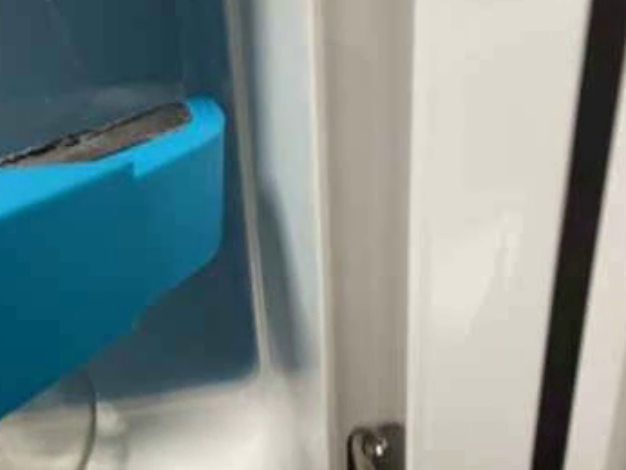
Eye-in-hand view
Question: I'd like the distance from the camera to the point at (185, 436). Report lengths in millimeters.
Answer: ~230 millimeters

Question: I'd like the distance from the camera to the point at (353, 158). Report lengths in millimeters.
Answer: ~133 millimeters

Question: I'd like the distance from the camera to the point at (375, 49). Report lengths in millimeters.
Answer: ~124 millimeters

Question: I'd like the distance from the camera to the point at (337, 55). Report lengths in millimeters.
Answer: ~125 millimeters

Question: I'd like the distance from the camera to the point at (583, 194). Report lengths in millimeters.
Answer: ~103 millimeters

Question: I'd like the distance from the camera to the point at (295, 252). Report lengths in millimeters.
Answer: ~161 millimeters

